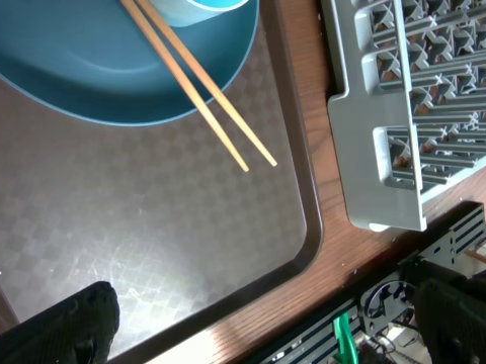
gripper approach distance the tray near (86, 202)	15.5 cm
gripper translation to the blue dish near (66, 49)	left 14.3 cm, up 5.5 cm, forward 18.4 cm
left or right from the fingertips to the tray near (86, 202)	left
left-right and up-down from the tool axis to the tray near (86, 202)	left 14.0 cm, down 5.6 cm
